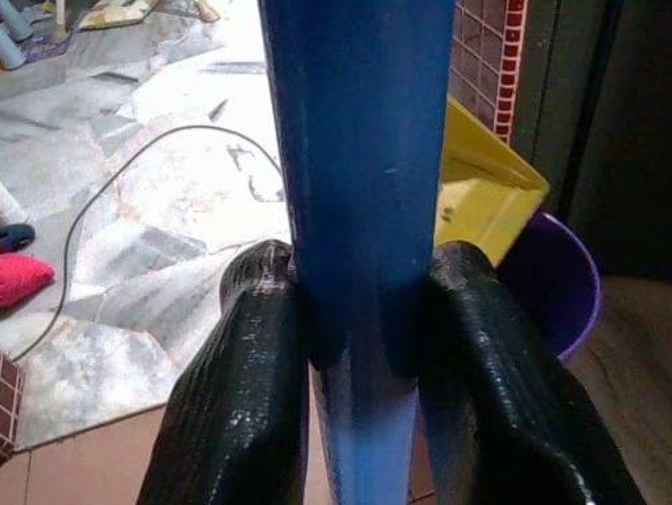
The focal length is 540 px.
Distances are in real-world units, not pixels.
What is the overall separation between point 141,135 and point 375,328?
1.59 metres

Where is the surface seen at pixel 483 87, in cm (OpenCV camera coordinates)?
(20.8, -23.4, 76.7)

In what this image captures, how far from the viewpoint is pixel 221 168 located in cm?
136.2

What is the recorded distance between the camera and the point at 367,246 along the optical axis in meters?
0.07

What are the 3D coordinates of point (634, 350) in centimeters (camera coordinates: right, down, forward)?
(48.2, 15.9, 90.0)

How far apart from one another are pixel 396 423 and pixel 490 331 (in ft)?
0.14

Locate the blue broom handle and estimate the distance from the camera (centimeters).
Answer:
(357,126), 6.4 centimeters

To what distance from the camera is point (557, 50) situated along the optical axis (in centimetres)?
69.6

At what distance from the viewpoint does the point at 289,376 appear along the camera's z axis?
6.5cm

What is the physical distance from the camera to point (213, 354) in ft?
0.22

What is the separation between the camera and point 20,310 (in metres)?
1.15

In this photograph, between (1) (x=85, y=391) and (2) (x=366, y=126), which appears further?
(1) (x=85, y=391)

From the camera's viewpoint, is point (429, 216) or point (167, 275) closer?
point (429, 216)

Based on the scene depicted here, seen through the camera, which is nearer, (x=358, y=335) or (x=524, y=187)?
(x=358, y=335)

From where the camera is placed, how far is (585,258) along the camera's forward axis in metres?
0.64

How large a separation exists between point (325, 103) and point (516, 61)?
0.71 m

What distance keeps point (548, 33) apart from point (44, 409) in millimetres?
1023

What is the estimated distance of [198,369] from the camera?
0.215ft
